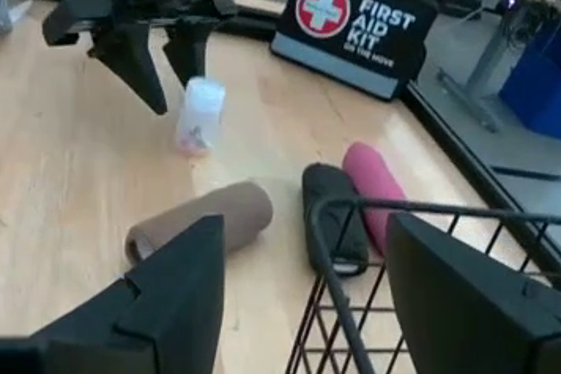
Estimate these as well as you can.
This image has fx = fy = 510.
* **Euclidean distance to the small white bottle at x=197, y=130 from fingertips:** 33 centimeters
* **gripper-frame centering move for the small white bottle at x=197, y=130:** 6 centimeters left and 8 centimeters down
